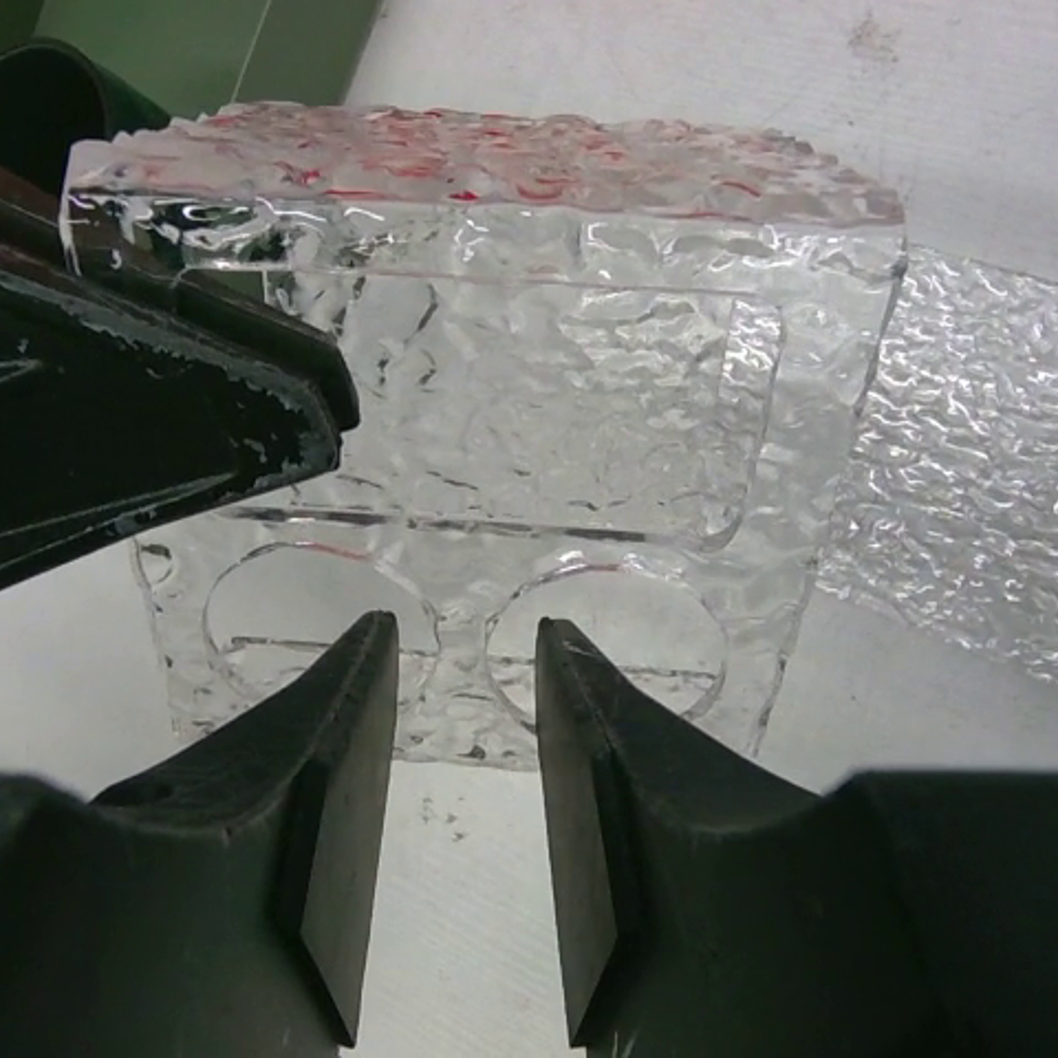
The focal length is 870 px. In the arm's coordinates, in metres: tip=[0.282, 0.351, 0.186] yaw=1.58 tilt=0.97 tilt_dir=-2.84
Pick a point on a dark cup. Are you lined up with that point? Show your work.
Dark cup: at (34, 100)
Where the gripper would land if it went straight down: (463, 635)
Error right in the image ≈ -0.235 m
Error up in the image ≈ 0.198 m
Image right, in the arm's axes = (cos(yaw), sin(yaw)) = (cos(1.58), sin(1.58)) = (-0.009, 1.000)
Image up, in the arm's axes = (-sin(yaw), cos(yaw)) = (-1.000, -0.009)
Move = error right × image right + error up × image up = -0.235 × (-0.009, 1.000) + 0.198 × (-1.000, -0.009) = (-0.196, -0.237) m
Goal = tip + move = (0.282, 0.351) + (-0.196, -0.237) = (0.086, 0.114) m
Distance to move = √((-0.196)² + (-0.237)²) = 0.308 m
Lined up (within 0.02 m)? 0.308 ≥ 0.02, so no
